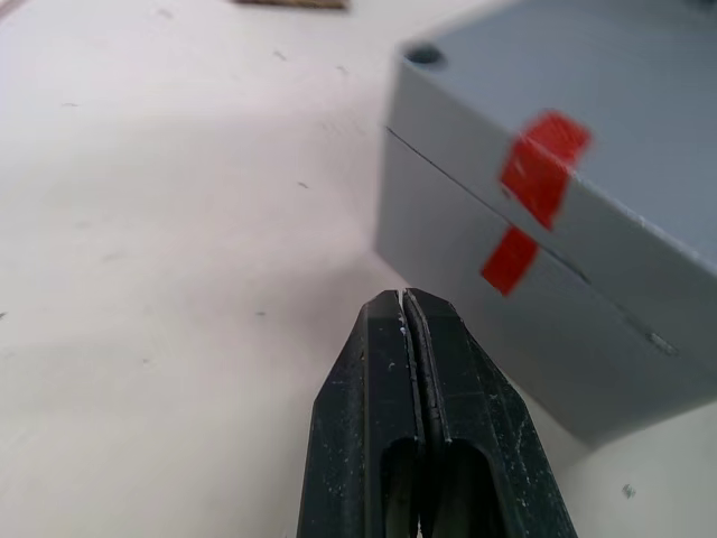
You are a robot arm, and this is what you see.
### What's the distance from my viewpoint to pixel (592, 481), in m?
0.090 m.

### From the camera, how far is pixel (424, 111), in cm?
7.8 cm.

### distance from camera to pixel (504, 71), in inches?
3.0 in.

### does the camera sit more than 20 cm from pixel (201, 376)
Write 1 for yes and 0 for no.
0

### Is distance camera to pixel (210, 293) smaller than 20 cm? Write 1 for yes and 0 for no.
1

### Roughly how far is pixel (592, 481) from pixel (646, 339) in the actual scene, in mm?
39 mm.

